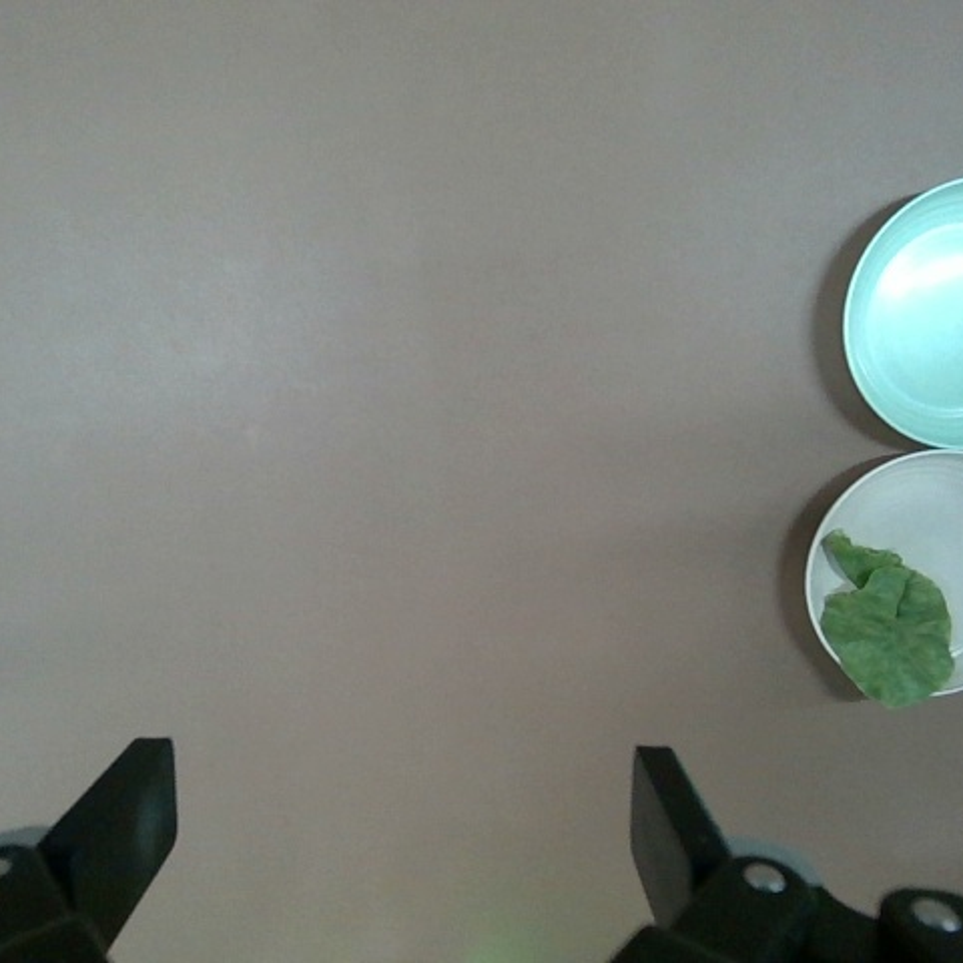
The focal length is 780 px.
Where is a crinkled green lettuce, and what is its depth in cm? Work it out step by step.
Location: (885, 626)
Edges: (879, 551), (893, 707)
Span in pixels = √((893 − 879)² + (707 − 551)²) = 157 px
Real span ≈ 12.3 cm
Distance = focal length × real span / span in pixels = 780 × 12.3 / 157 = 61.1 cm
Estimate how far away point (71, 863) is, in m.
0.12
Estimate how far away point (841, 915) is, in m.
0.11
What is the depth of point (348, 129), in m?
0.57
